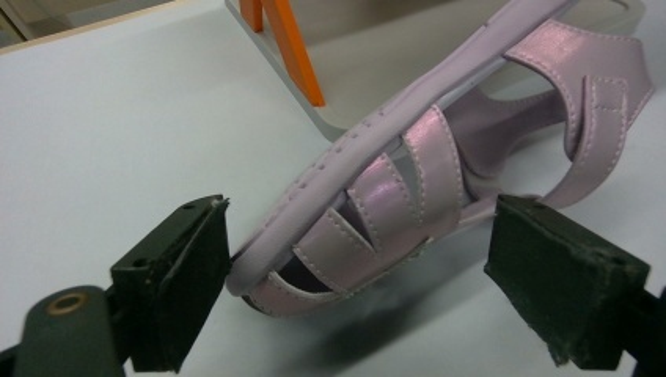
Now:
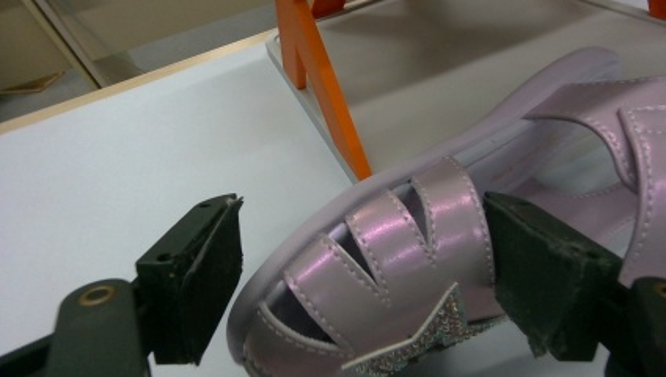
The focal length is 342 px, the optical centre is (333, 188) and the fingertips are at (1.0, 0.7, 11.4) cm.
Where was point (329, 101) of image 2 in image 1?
[286, 38]
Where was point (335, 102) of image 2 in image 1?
[292, 39]
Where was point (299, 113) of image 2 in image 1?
[255, 54]
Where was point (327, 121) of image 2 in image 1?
[283, 57]
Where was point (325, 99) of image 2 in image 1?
[283, 37]
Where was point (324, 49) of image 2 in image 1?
out of view
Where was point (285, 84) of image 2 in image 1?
[241, 29]
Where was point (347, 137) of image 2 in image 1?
[303, 70]
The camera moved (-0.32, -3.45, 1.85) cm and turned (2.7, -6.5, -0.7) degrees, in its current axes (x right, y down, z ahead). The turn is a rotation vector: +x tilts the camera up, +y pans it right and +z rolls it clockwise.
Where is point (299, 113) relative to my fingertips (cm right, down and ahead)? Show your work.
In image 1: (255, 54)
Lens distortion: small
Without the rotation = (255, 54) rotated by (-2.7, 6.5, 0.7) degrees = (297, 74)
Shift in y = 74 - 113 = -39 px
Pixels from centre = 74 - 188 = -114 px
Depth = (focal length × move down - pixels from centre × move ahead) / shift = (342 × (-3.45) - (-114) × 1.85) / (-39) = (-1179.9 - (-210.9)) / (-39) = -969 / (-39) = 24.8 cm
Right of the camera = (x - centre x) × depth / focal length = (299 - 333) × 24.8 / 342 = -2.5 cm
Down from the camera = (y - centre y) × depth / focal length = (113 - 188) × 24.8 / 342 = -5.4 cm
From the fingertips = (right, down, depth) - fingertips = (-2.5, -5.4, 24.8) - (1.0, 0.7, 11.4) = (-3.5, -6.1, 13.4) cm
Between the fingers? no
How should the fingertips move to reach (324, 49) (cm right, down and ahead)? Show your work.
In image 1: out of view, so can't triangulate
Depth ≈ 16.2 cm
Right of the camera = (x - centre x) × depth / focal length = (324 - 333) × 16.2 / 342 = -0.4 cm
Down from the camera = (y - centre y) × depth / focal length = (49 - 188) × 16.2 / 342 = -6.6 cm
From the fingertips = (right, down, depth) - fingertips = (-0.4, -6.6, 16.2) - (1.0, 0.7, 11.4) = (-1.4, -7.3, 4.8) cm
Between the fingers? no
